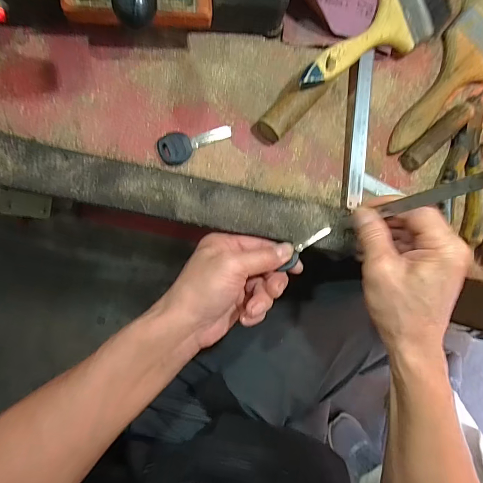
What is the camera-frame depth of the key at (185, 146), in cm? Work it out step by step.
Edge pixels: (163, 162), (229, 126)
Actual size parallel to the image plane ≈ 6.8 cm
Size in the image = √((229 − 163)² + (162 − 126)²) = 75 px
Focal length ≈ 340 px
Distance = focal length × actual size ÷ size in the image = 340 × 6.8 ÷ 75 = 30.8 cm
